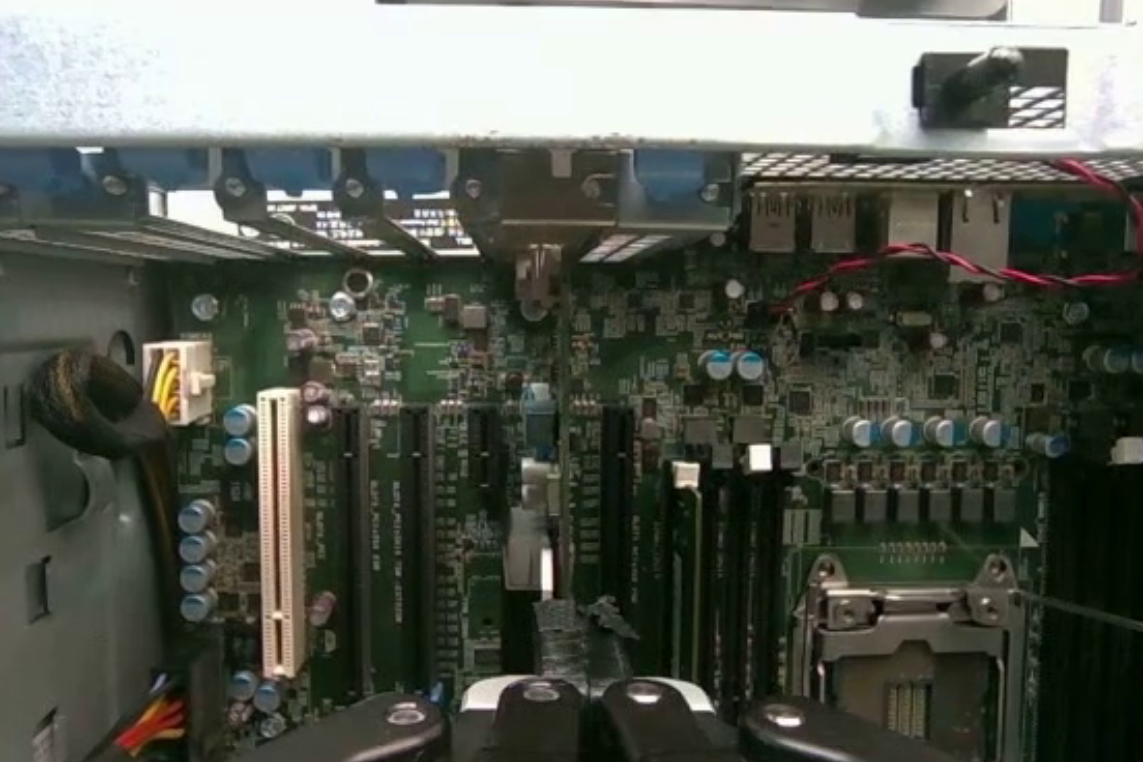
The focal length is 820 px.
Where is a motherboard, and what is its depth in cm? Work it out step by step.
Pixel: (773, 477)
Opposite edges: (181, 457), (1046, 487)
Apparent size = √((1046 − 181)² + (487 − 457)²) = 866 px
Real size ≈ 27.3 cm
Distance = focal length × real size ÷ apparent size = 820 × 27.3 ÷ 866 = 25.8 cm
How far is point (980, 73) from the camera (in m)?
0.096
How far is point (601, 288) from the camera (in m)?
0.251
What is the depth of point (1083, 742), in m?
0.263
